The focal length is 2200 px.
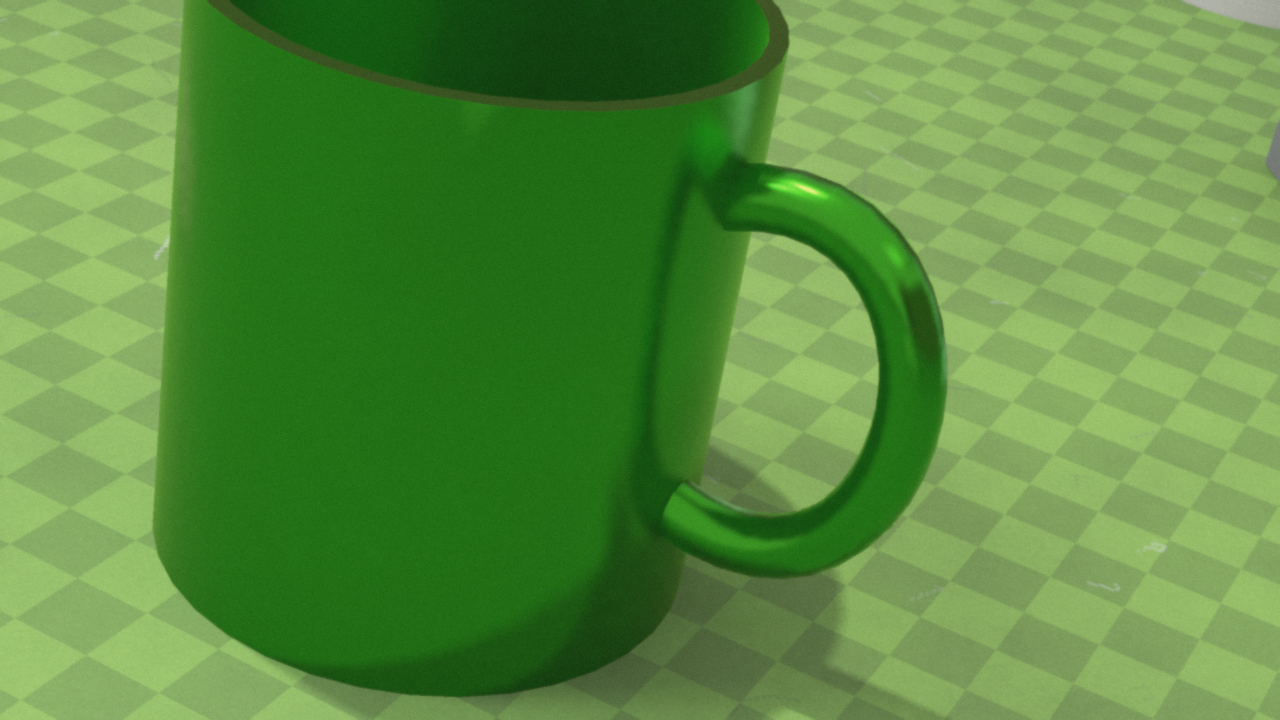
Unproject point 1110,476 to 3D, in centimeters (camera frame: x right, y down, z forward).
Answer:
(8.9, 2.2, 41.7)

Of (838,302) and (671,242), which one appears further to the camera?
(838,302)

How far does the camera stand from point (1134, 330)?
0.474 meters

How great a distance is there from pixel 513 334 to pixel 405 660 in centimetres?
5.7

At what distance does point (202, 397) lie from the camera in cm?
32.1

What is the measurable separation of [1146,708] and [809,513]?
71 millimetres

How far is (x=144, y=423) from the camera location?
1.248 feet

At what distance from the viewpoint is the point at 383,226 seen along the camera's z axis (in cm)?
29.1

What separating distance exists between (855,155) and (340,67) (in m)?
0.266

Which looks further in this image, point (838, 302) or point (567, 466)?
point (838, 302)

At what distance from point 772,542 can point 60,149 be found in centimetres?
21.3

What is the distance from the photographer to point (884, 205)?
51.0 centimetres

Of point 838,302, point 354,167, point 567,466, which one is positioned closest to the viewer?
point 354,167

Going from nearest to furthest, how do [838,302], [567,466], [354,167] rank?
[354,167] < [567,466] < [838,302]

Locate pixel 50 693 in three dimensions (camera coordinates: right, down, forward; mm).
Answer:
(-84, 48, 315)

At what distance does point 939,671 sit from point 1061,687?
2.0cm

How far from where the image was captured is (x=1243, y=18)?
0.673m

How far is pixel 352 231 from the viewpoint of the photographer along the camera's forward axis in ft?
0.959

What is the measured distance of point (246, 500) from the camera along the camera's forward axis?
320 mm

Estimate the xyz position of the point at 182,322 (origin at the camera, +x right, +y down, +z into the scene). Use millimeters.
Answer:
(-67, -5, 323)

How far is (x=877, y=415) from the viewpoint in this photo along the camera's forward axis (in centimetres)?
31.2

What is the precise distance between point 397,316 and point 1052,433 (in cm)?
17.4
